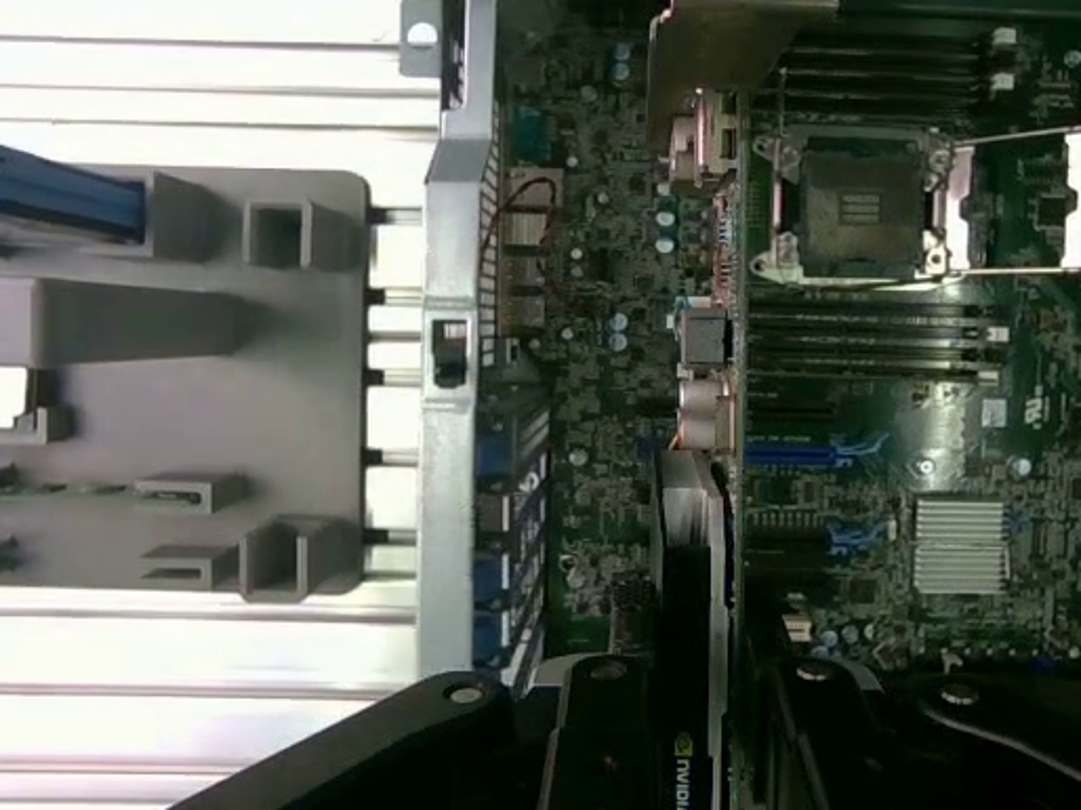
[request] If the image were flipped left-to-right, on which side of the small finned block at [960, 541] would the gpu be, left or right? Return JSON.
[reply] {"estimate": "right"}
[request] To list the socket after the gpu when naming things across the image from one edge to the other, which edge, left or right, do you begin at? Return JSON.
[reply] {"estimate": "left"}
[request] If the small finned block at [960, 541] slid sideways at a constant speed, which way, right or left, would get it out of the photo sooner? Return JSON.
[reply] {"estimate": "right"}
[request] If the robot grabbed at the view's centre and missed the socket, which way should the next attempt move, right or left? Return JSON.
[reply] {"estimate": "right"}
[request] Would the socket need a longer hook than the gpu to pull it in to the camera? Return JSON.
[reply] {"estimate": "yes"}
